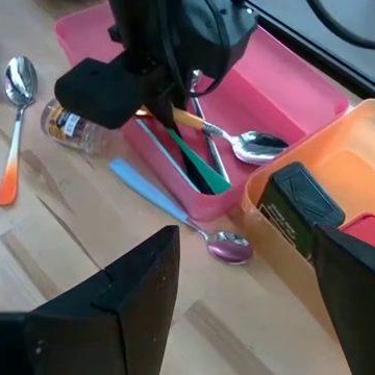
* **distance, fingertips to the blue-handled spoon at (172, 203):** 8.3 in.
